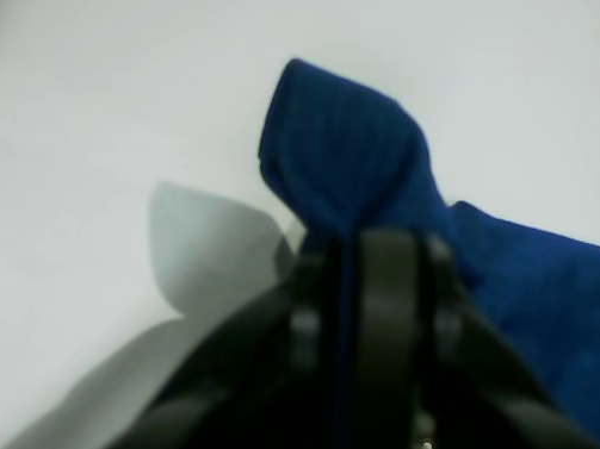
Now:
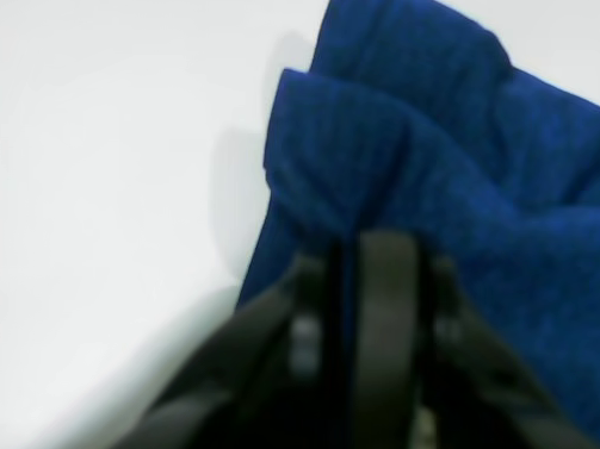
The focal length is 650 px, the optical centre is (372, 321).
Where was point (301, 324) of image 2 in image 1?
on the gripper
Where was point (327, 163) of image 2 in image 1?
moved
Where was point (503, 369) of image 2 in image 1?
on the gripper
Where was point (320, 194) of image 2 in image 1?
moved
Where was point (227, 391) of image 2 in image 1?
on the gripper
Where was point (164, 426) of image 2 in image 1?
on the gripper
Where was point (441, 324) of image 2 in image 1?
on the gripper
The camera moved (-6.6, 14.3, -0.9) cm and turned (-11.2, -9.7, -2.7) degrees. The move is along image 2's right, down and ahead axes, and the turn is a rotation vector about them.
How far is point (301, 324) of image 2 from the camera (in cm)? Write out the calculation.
Same point in image 1: it moves with the camera, so can't triangulate
Depth ≈ 9.7 cm
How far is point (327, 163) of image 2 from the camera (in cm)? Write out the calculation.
Same point in image 1: it moved, so can't triangulate
Depth ≈ 12.8 cm
